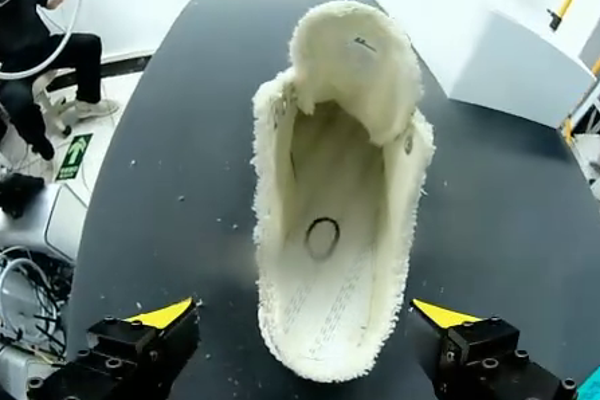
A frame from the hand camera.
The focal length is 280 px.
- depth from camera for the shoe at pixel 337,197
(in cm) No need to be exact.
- Roughly 21 cm.
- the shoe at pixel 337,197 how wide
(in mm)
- That'd be about 79 mm.
